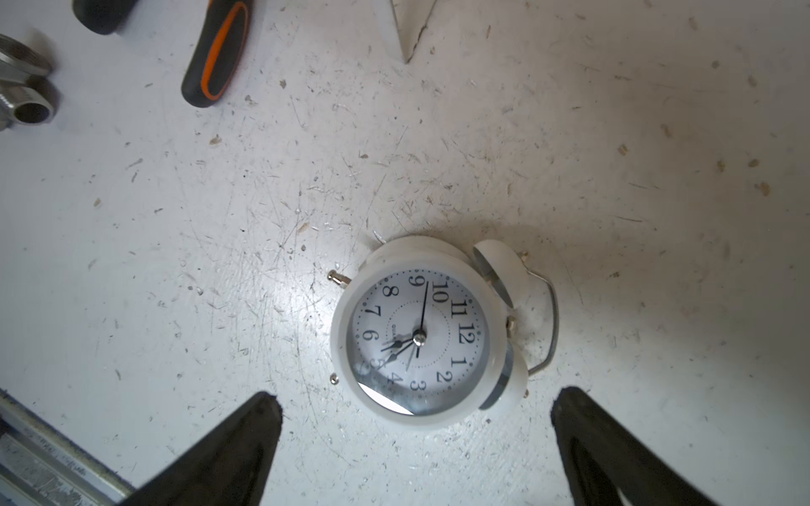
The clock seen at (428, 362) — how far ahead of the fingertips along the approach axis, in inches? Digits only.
1.5

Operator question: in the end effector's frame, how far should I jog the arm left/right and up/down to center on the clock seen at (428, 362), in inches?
right 0.3, then down 0.8

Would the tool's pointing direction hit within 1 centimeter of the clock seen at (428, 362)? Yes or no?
No

